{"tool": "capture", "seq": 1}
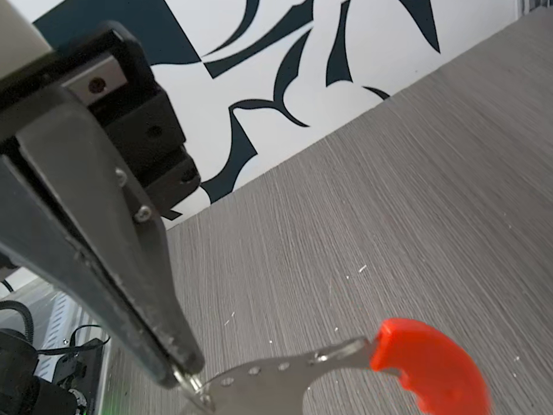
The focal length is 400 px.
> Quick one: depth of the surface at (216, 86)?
In this image, the depth of the surface at (216, 86) is roughly 60.4 centimetres.
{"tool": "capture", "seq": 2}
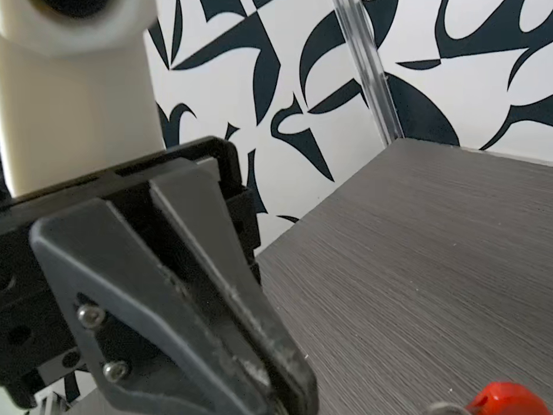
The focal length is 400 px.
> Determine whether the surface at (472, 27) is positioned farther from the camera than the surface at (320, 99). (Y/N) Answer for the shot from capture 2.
N
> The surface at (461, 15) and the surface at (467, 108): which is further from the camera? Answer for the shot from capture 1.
Between the surface at (461, 15) and the surface at (467, 108), the one lying at greater depth is the surface at (461, 15).
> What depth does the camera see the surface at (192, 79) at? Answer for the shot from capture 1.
The depth of the surface at (192, 79) is 59.3 centimetres.
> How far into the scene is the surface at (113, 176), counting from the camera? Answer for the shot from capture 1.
The distance between the lens and the surface at (113, 176) is 12.4 centimetres.
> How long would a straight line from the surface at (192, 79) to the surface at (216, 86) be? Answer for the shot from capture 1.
The surface at (216, 86) lies at a distance from the surface at (192, 79) of about 3.5 centimetres.
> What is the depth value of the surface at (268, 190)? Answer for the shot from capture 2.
Relative to the camera, the surface at (268, 190) sits at a depth of 72.2 centimetres.
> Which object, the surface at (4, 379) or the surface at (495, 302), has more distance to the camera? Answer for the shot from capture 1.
Measured from the camera, the farther of the surface at (4, 379) and the surface at (495, 302) is the surface at (4, 379).
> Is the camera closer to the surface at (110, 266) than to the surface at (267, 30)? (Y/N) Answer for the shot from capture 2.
Y
